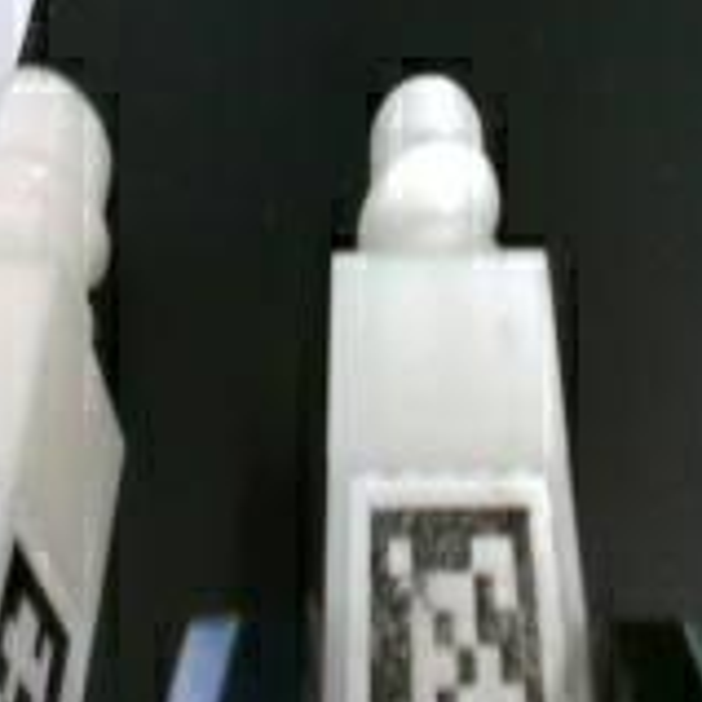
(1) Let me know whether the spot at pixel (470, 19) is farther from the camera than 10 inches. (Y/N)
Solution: N
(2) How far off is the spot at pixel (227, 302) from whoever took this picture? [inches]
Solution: 5.1
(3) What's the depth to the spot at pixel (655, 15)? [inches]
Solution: 6.0
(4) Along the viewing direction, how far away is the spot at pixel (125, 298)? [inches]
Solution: 5.1
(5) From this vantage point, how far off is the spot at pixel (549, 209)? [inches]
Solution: 5.3
